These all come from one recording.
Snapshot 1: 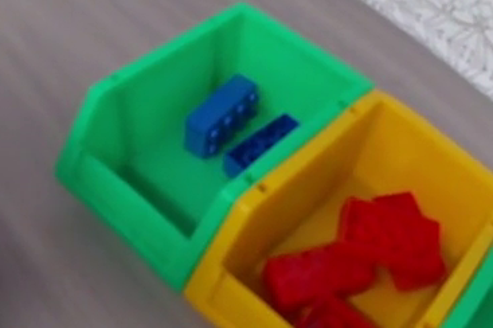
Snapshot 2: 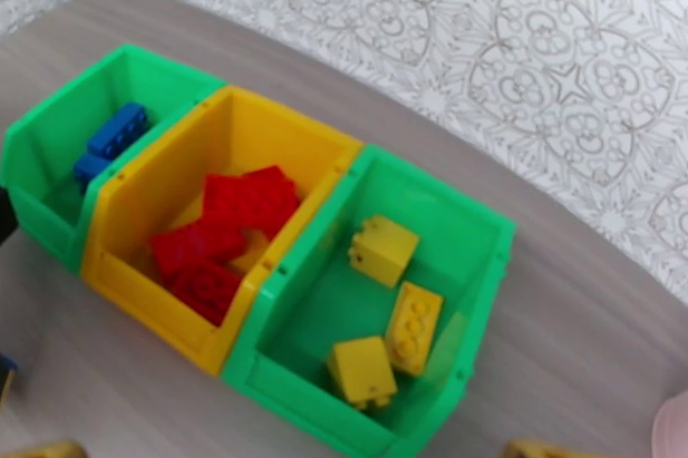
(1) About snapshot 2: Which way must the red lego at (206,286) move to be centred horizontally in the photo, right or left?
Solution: Right.
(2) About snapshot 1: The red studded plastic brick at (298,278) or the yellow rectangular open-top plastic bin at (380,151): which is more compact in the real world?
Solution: The red studded plastic brick.
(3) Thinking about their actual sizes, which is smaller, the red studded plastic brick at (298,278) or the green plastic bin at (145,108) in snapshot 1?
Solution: The red studded plastic brick.
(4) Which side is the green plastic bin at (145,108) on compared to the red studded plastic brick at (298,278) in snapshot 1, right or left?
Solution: Left.
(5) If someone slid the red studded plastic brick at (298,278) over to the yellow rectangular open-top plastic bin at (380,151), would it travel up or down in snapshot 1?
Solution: Up.
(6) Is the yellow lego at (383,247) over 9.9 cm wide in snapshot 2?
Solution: No.
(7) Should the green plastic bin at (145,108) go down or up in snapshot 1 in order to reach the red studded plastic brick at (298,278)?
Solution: Down.
